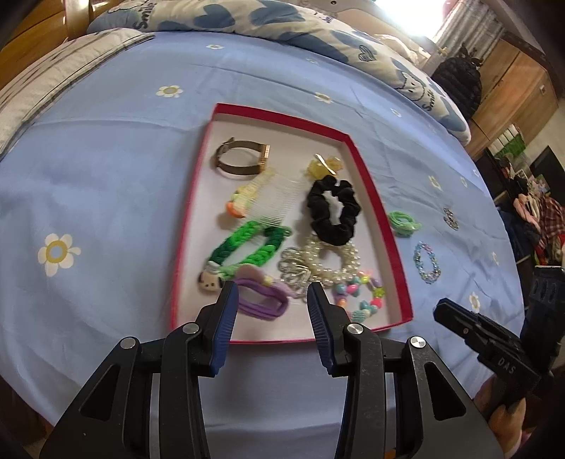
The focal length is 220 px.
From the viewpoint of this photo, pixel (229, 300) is 10 centimeters away.
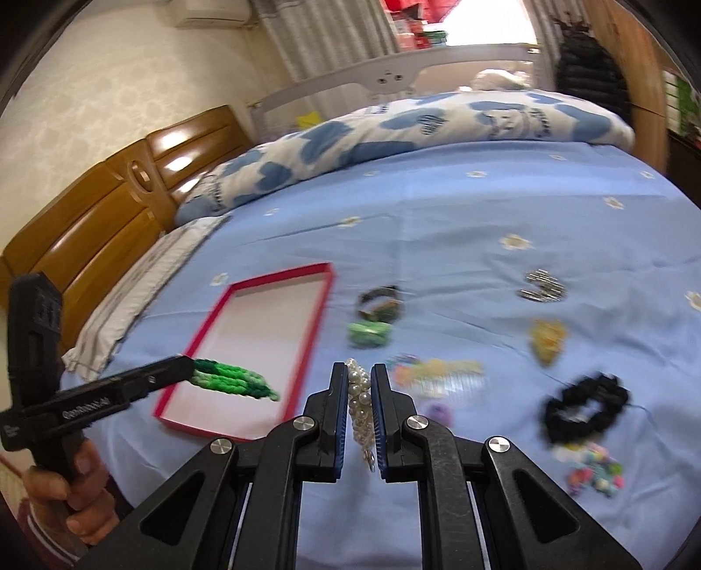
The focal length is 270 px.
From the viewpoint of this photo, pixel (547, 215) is 37 centimeters away.
